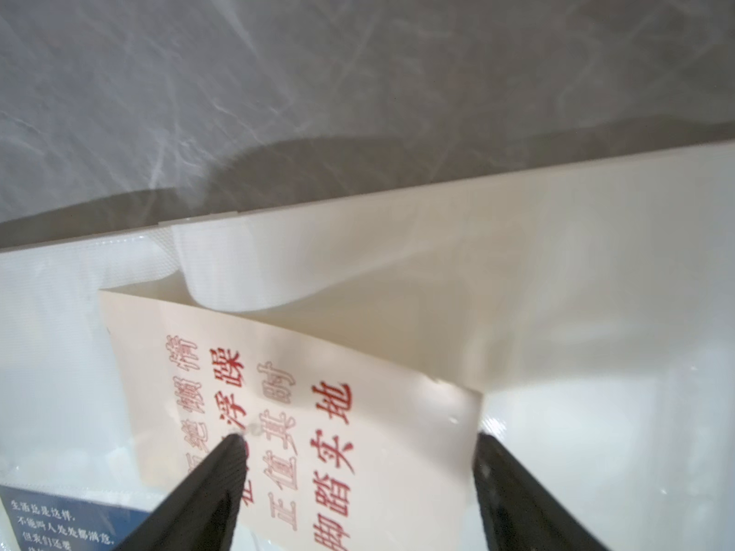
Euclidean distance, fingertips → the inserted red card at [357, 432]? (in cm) Something like 0.5 centimeters.
